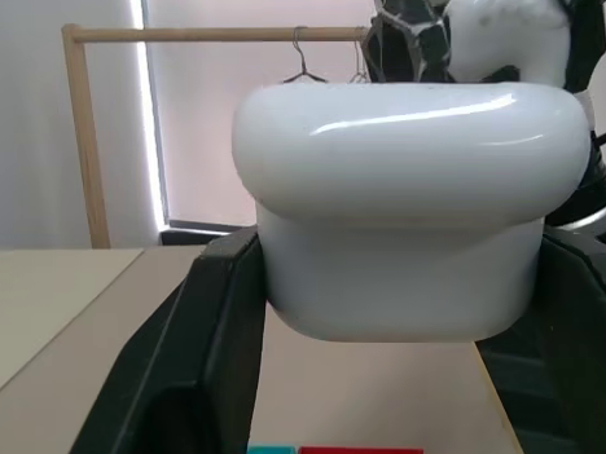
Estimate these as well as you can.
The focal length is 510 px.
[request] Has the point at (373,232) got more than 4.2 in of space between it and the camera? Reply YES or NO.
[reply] NO
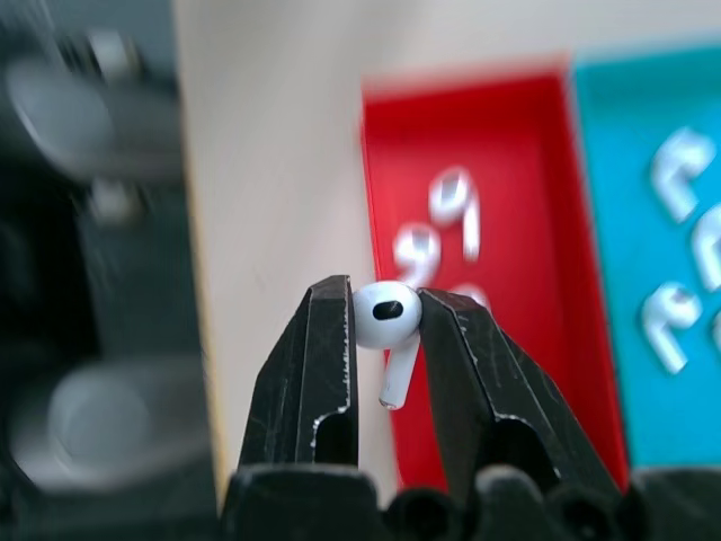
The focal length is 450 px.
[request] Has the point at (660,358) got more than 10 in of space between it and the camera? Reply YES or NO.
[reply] NO
